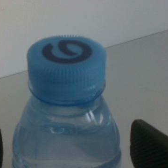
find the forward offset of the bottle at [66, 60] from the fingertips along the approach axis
approx. 25.9 cm
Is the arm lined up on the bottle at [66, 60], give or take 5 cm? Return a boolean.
true
